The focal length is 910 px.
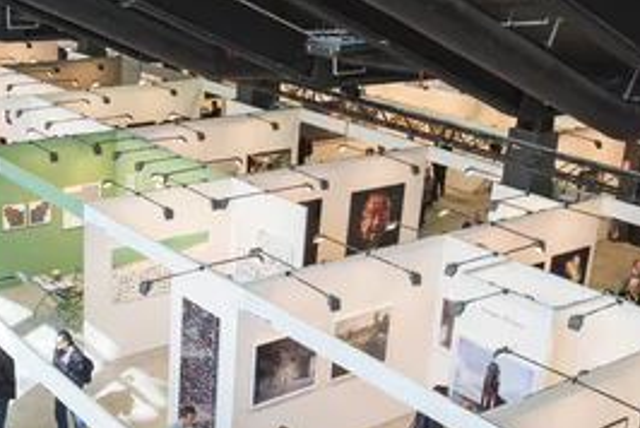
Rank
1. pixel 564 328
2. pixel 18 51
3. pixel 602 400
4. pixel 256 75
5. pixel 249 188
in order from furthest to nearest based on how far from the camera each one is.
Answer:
pixel 18 51 → pixel 256 75 → pixel 249 188 → pixel 564 328 → pixel 602 400

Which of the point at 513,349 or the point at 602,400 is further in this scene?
the point at 513,349

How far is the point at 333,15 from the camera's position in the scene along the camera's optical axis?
962 cm

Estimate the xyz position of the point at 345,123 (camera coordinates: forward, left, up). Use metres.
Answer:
(13.50, -0.34, 1.33)

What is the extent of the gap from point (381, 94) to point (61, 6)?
9673 mm

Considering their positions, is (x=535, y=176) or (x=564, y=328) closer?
(x=564, y=328)

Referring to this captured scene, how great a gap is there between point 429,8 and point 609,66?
10.0ft

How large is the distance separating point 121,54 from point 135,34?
18.8ft

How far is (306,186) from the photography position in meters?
11.2

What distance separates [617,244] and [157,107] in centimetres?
810

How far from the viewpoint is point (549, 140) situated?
40.3 ft

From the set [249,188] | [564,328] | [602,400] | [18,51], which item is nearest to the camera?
[602,400]

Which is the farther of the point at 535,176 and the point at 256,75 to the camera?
the point at 256,75

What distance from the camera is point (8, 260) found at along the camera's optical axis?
38.9 ft

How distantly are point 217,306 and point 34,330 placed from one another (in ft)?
12.1

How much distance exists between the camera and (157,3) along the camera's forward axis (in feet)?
35.5

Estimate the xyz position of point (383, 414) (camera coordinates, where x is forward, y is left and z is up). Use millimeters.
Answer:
(9603, -634, -2082)

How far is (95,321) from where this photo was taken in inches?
405

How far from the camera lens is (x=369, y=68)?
14.3m

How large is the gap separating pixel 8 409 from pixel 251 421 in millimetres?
2615

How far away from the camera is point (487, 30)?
8509 millimetres

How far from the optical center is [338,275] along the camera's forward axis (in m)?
8.65

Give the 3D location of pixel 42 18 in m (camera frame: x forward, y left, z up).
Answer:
(14.79, 4.68, 3.31)
